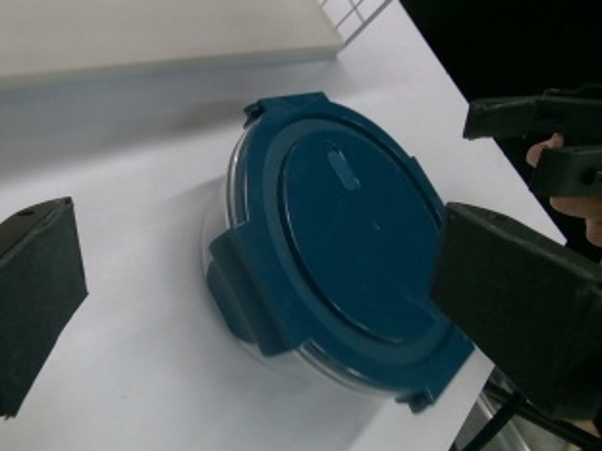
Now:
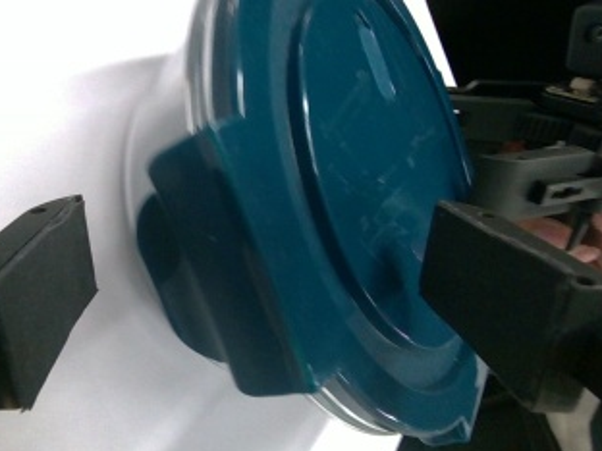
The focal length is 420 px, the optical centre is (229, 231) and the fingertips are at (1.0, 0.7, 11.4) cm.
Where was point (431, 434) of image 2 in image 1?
[398, 393]
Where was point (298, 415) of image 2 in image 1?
[349, 408]
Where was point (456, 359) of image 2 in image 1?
[429, 353]
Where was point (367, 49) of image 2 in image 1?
[334, 163]
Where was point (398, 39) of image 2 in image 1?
[366, 147]
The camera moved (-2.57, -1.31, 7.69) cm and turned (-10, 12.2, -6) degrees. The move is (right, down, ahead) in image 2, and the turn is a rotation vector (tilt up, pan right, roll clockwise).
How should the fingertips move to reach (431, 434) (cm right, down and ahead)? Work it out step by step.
Same point in image 1: (398, 393)
Lens distortion: small
With the camera's turn undone = (398, 393) rotated by (10, -12.2, 6) degrees = (283, 317)
Disparity in x = 283 − 431 = -148 px
Pixels from centre = 283 − 229 = 54 px
Depth = (focal length × move right − pixels from centre × move ahead) ÷ disparity = (420 × (-2.57) − 54 × 7.69) ÷ (-148) = (-1079.4 − 415.26) ÷ (-148) = -1494.66 ÷ (-148) = 10.1 cm
Right of the camera = (x − centre x) × depth ÷ focal length = (431 − 229) × 10.1 ÷ 420 = 4.9 cm
Down from the camera = (y − centre y) × depth ÷ focal length = (434 − 231) × 10.1 ÷ 420 = 4.9 cm
Offset = (right, down, depth) − fingertips = (4.9, 4.9, 10.1) − (1.0, 0.7, 11.4) = (3.9, 4.2, -1.3) cm
Would the fingertips close on that exact spot? no
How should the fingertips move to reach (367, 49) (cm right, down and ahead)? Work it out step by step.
Same point in image 1: (334, 163)
Lens distortion: small
With the camera's turn undone = (334, 163) rotated by (10, -12.2, 6) degrees = (255, 95)
Disparity in x = 255 − 367 = -112 px
Pixels from centre = 255 − 229 = 26 px
Depth = (focal length × move right − pixels from centre × move ahead) ÷ disparity = (420 × (-2.57) − 26 × 7.69) ÷ (-112) = (-1079.4 − 199.94) ÷ (-112) = -1279.34 ÷ (-112) = 11.4 cm
Right of the camera = (x − centre x) × depth ÷ focal length = (367 − 229) × 11.4 ÷ 420 = 3.7 cm
Down from the camera = (y − centre y) × depth ÷ focal length = (49 − 231) × 11.4 ÷ 420 = -4.9 cm
Offset = (right, down, depth) − fingertips = (3.7, -4.9, 11.4) − (1.0, 0.7, 11.4) = (2.7, -5.6, 0.0) cm
Would the fingertips close on that exact spot? no
